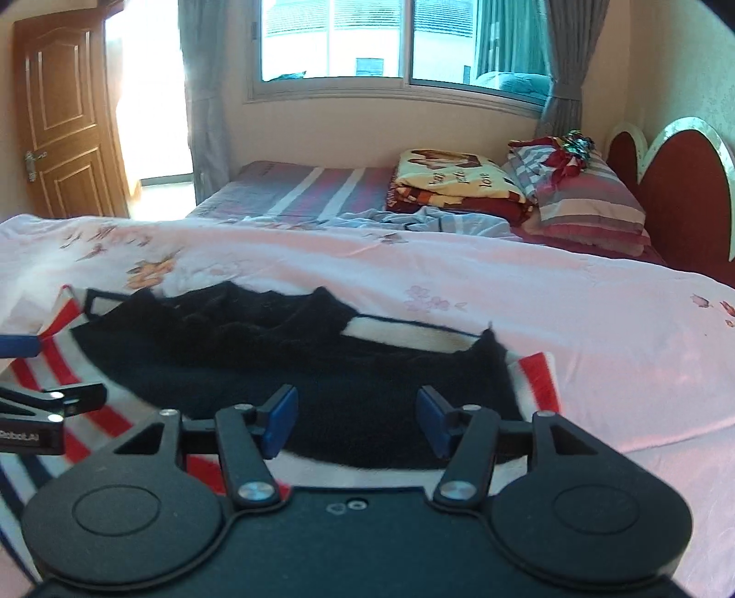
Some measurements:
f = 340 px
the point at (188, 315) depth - 266 mm
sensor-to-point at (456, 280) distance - 318 mm
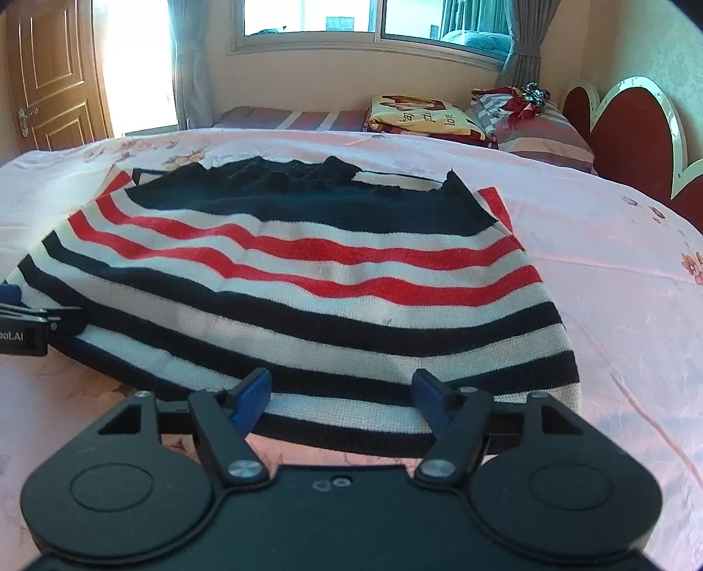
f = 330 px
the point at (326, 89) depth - 1542 mm
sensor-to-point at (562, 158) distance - 959 mm
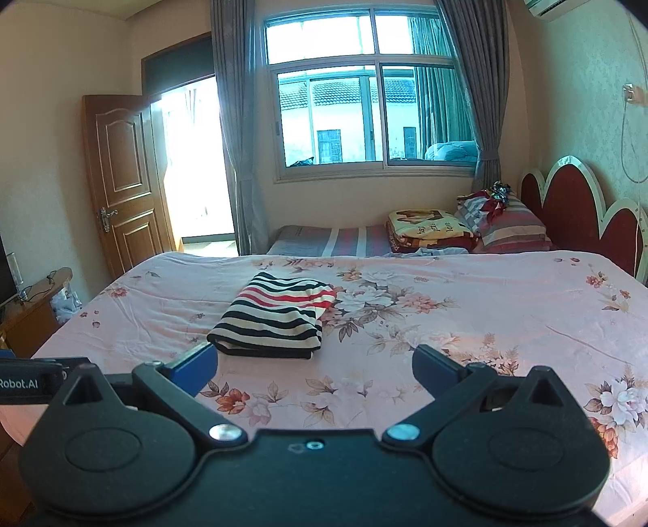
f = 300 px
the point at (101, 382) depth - 65 mm
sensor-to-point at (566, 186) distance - 1308 mm
